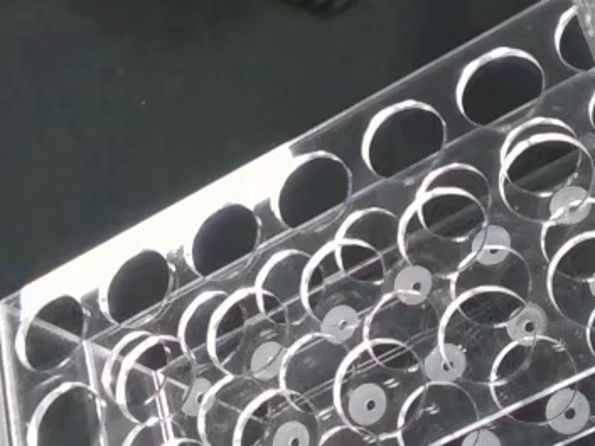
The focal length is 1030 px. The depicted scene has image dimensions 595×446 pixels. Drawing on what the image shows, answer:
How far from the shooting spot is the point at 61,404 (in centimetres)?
25.3

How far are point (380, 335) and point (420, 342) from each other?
0.011 m

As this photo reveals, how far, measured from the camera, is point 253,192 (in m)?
0.239

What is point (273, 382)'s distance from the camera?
0.894 feet

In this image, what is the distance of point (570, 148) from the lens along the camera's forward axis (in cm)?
25.1

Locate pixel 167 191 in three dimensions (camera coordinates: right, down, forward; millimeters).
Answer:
(-43, -11, 341)

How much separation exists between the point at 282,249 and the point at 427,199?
0.040 metres

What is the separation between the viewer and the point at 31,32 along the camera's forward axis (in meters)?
0.401

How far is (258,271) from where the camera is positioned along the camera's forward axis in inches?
10.60

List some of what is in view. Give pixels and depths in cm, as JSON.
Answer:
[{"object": "rack", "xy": [369, 382], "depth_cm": 26.2}]

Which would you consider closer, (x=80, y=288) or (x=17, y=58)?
(x=80, y=288)

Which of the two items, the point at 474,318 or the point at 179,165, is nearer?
the point at 474,318

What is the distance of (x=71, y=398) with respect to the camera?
0.260 meters

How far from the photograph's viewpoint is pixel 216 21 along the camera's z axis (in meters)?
0.358

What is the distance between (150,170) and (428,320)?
12.9 centimetres

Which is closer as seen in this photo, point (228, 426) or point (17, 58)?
point (228, 426)

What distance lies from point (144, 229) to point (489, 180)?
8.5 centimetres

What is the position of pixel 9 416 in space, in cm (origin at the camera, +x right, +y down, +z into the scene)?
(-6.4, 4.3, 24.0)
